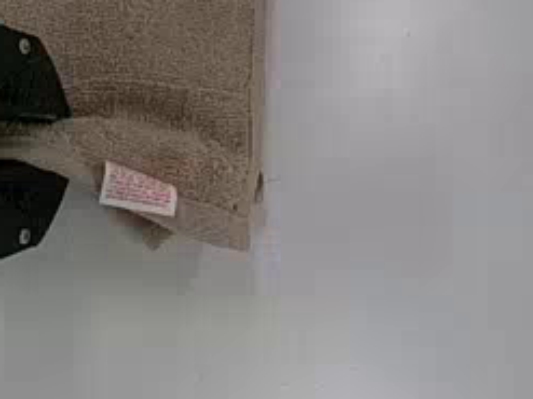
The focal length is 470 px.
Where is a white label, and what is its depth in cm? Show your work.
Position in the image: (139, 190)
Opposite edges: (102, 182), (175, 201)
Span in pixels = √((175 − 102)² + (201 − 182)²) = 75 px
Actual span ≈ 2.9 cm
Distance from the camera = focal length × actual span / span in pixels = 470 × 2.9 / 75 = 18.2 cm
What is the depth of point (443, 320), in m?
0.239
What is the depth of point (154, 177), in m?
0.189
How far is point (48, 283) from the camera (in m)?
0.188
